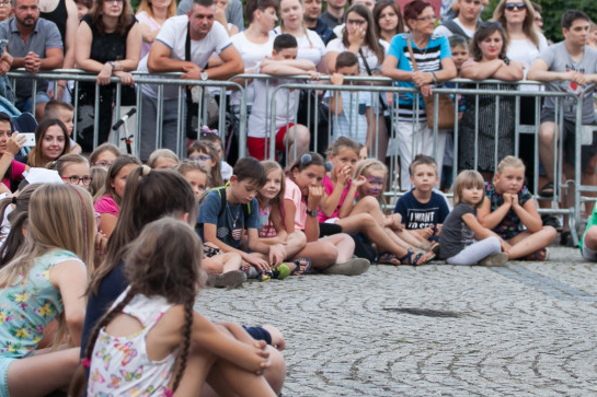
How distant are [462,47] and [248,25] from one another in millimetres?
2135

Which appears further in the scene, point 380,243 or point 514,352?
point 380,243

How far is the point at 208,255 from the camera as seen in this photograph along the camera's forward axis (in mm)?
9815

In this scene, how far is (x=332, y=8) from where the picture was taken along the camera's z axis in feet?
46.6

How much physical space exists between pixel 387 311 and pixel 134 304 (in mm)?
4091

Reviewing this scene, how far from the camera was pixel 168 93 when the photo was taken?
38.8 ft

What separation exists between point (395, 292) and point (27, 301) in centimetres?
464

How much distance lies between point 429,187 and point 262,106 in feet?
5.67

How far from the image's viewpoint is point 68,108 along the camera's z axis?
1034cm

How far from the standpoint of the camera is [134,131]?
38.3 ft

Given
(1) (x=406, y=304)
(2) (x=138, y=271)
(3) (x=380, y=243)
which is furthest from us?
(3) (x=380, y=243)

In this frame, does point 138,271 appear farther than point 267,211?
No

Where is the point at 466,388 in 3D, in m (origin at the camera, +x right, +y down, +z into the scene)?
(0.77, 0.88, 6.03)

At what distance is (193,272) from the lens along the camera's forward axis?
4652 mm

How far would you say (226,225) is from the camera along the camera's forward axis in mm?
9950

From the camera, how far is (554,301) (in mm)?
9285

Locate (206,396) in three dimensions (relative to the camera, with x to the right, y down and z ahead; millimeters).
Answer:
(-358, 770, 5016)

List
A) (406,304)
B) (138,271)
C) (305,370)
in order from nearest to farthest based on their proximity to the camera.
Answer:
(138,271)
(305,370)
(406,304)

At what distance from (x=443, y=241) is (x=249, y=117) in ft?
7.00

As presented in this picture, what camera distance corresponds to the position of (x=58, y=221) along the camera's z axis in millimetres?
5444

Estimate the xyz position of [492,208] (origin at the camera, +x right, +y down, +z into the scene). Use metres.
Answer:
(1.78, 0.09, 11.96)

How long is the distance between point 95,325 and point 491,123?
27.0ft
